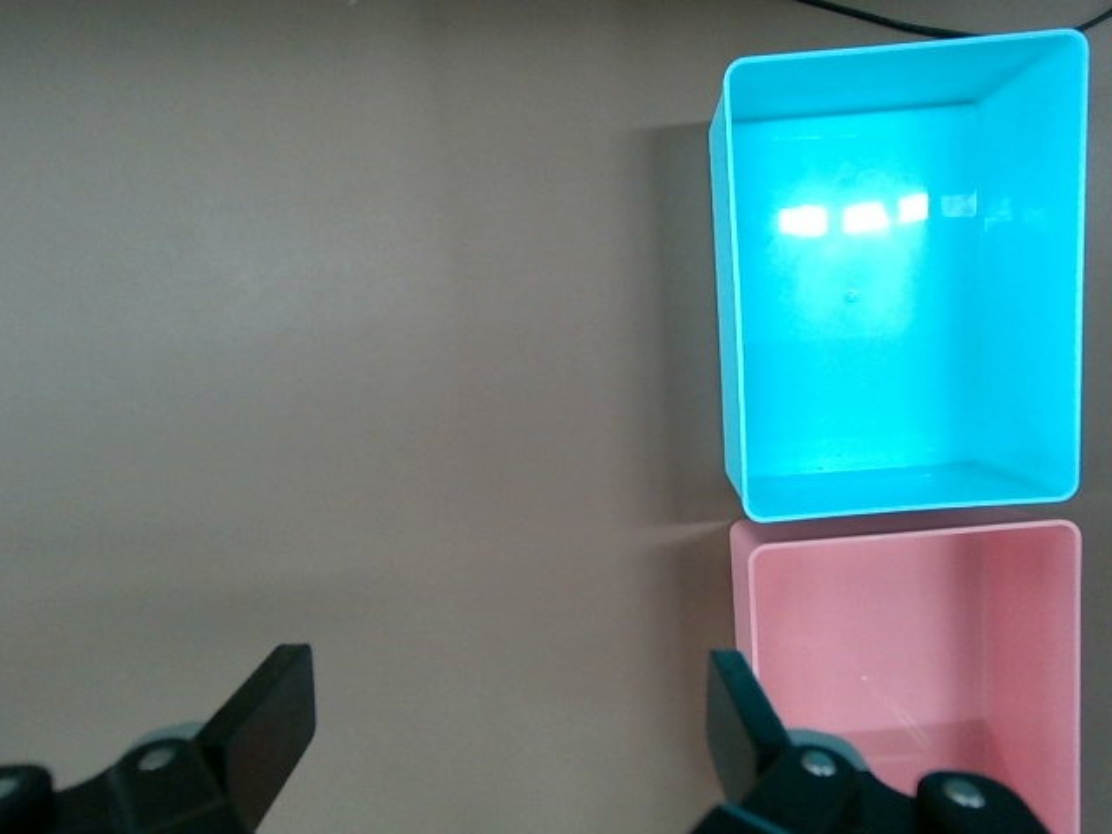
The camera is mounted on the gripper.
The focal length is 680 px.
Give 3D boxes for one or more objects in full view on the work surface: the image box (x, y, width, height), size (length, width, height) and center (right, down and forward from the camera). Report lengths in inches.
- blue plastic bin: [711, 31, 377, 490]; [12.8, 9.9, 3.6]; [9.7, -3.8, 20.3] in

